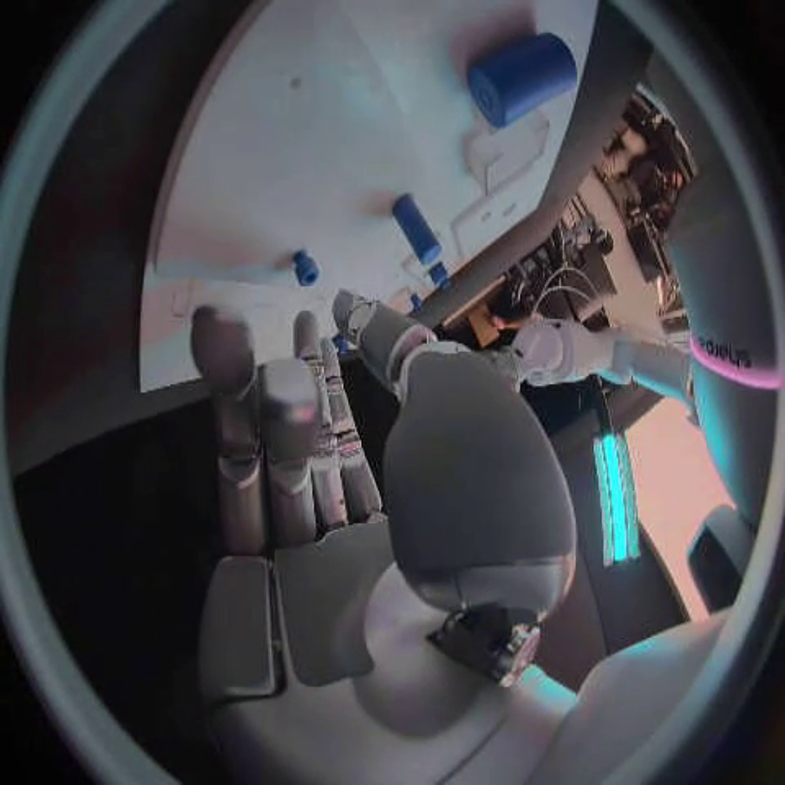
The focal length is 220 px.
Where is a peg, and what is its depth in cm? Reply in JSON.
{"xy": [414, 221], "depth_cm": 12.5}
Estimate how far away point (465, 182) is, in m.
0.15
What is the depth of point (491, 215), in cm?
21.8
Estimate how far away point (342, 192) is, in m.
0.11
